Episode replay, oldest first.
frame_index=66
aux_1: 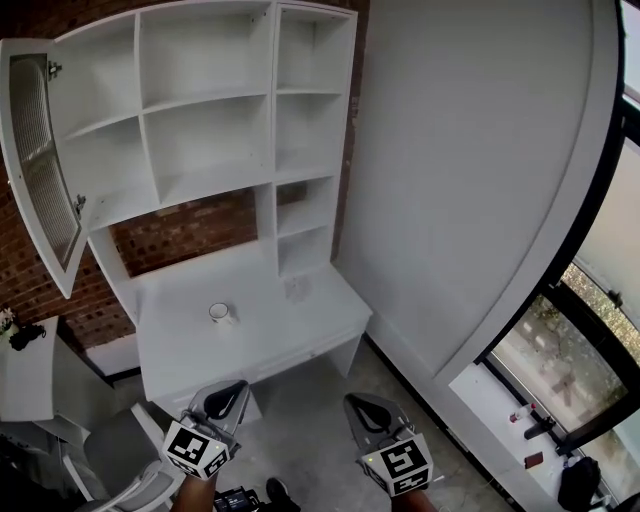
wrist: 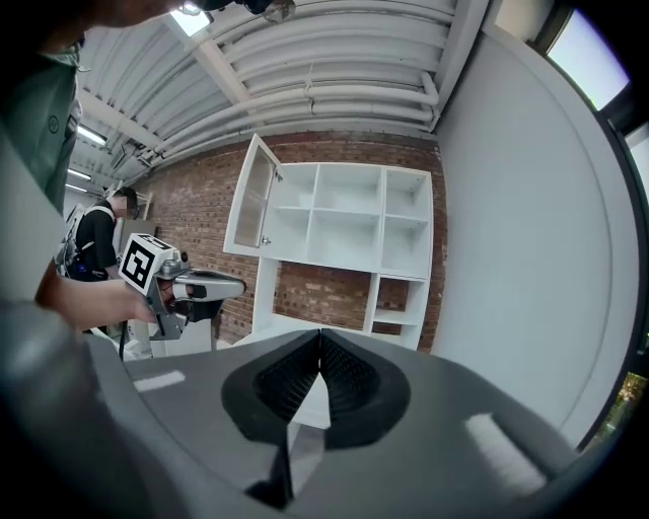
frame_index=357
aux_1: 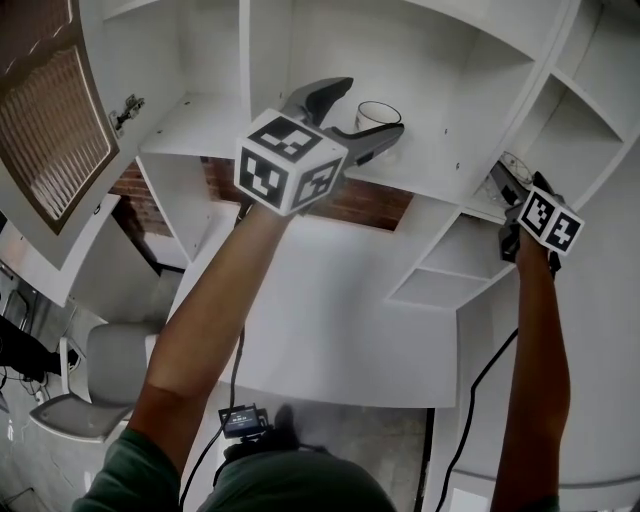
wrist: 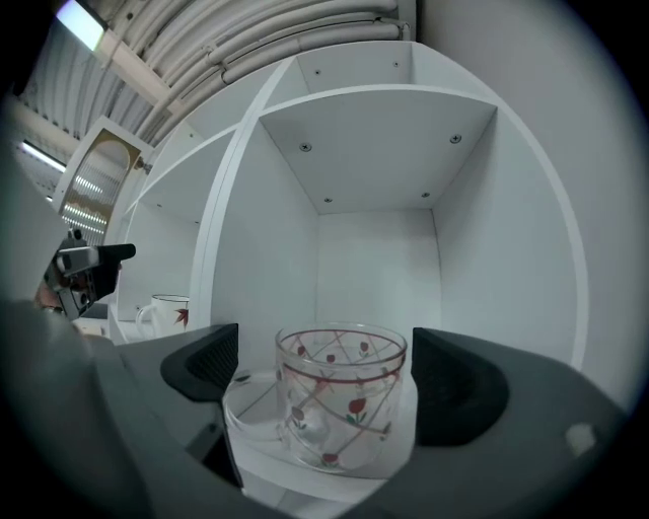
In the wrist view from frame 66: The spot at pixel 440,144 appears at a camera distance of 1.067 m.
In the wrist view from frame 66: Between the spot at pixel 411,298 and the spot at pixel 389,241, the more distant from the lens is the spot at pixel 389,241.
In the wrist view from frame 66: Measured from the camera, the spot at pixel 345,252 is 1.087 m away.
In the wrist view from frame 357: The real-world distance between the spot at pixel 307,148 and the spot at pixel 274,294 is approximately 0.194 m.
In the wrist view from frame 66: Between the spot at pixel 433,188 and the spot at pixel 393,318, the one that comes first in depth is the spot at pixel 393,318.
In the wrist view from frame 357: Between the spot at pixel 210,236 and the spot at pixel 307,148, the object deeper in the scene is the spot at pixel 307,148.
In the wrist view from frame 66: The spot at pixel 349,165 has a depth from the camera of 0.886 m.
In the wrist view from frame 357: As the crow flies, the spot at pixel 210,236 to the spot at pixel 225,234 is 0.012 m.
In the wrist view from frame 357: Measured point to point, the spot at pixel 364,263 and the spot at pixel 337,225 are 0.105 m apart.
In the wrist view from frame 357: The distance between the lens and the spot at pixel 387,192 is 0.278 m.
